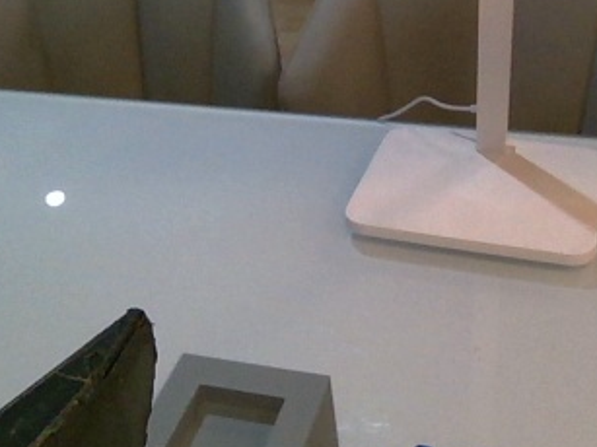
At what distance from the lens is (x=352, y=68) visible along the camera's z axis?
878 millimetres

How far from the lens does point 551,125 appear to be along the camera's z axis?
2.894 feet

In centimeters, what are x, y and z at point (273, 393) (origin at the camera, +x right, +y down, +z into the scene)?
(-1.2, 9.1, 43.1)

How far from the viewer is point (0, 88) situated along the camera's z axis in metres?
1.02

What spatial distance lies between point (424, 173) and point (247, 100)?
0.28 meters

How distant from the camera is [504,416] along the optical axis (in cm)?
50.0

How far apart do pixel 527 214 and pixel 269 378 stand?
303 millimetres

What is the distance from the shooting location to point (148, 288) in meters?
0.65

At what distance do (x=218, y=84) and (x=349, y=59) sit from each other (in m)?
0.17

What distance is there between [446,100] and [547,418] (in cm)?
50.4

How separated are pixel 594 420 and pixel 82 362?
1.537 feet

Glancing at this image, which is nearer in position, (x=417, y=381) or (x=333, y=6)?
(x=417, y=381)

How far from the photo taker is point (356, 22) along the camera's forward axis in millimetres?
865

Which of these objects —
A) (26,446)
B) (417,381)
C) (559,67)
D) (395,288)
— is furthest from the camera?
(559,67)

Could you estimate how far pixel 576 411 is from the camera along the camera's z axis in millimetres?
499

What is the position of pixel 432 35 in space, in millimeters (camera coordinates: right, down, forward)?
(158, -221, 890)

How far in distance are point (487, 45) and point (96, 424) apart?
58.9 centimetres

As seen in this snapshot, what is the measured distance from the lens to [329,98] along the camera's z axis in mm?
872

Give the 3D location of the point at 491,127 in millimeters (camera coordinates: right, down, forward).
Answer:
(174, -87, 682)

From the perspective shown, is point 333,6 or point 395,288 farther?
point 333,6

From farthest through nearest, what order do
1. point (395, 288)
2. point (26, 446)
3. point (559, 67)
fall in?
point (559, 67)
point (395, 288)
point (26, 446)

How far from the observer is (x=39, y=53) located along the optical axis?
3.389 feet

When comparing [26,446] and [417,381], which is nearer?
[26,446]
